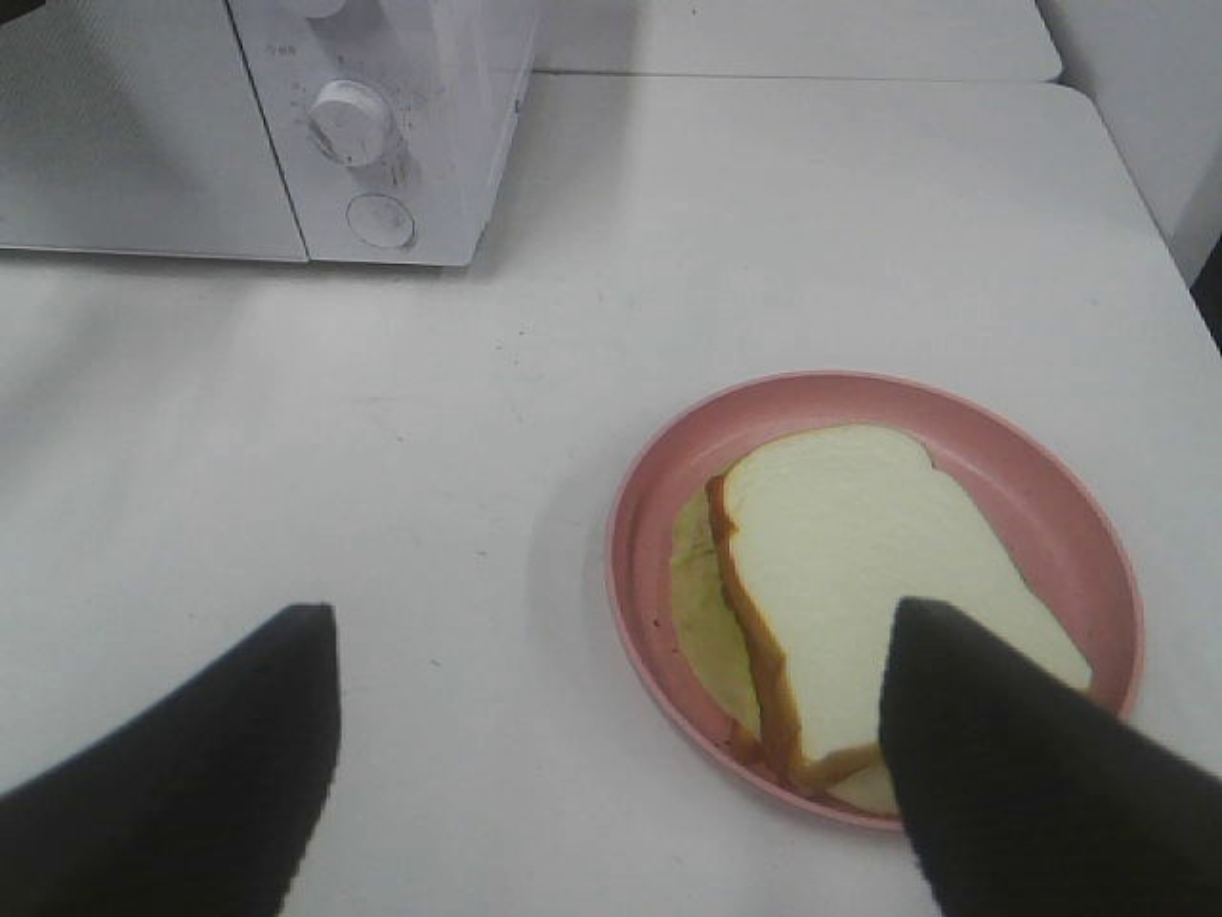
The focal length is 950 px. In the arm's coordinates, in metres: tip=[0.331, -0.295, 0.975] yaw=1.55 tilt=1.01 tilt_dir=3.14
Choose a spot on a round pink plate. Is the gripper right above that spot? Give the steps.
Round pink plate: pixel (657, 495)
Spot straight below the gripper: below the picture
Gap right in the picture ≈ 0.023 m
Gap up in the picture ≈ 0.181 m
Picture right, in the arm's axes = (cos(yaw), sin(yaw)) = (cos(1.55), sin(1.55)) = (0.021, 1.000)
Picture up, in the arm's axes = (-sin(yaw), cos(yaw)) = (-1.000, 0.021)
Move = gap right × picture right + gap up × picture up = 0.023 × (0.021, 1.000) + 0.181 × (-1.000, 0.021) = (-0.181, 0.027) m
New position = tip + move = (0.331, -0.295) + (-0.181, 0.027) = (0.150, -0.268) m
Distance to move = √((-0.181)² + 0.027²) = 0.183 m
Lined up (within 0.02 m)? 0.183 ≥ 0.02, so no
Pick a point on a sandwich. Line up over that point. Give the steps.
Sandwich: pixel (860, 554)
Spot straight below the gripper: below the picture
Gap right in the picture ≈ 0.095 m
Gap up in the picture ≈ 0.127 m
Picture right, in the arm's axes = (cos(yaw), sin(yaw)) = (cos(1.55), sin(1.55)) = (0.021, 1.000)
Picture up, in the arm's axes = (-sin(yaw), cos(yaw)) = (-1.000, 0.021)
Move = gap right × picture right + gap up × picture up = 0.095 × (0.021, 1.000) + 0.127 × (-1.000, 0.021) = (-0.125, 0.098) m
New position = tip + move = (0.331, -0.295) + (-0.125, 0.098) = (0.206, -0.197) m
Distance to move = √((-0.125)² + 0.098²) = 0.159 m
Lined up already (within 0.02 m)? 0.159 ≥ 0.02, so no
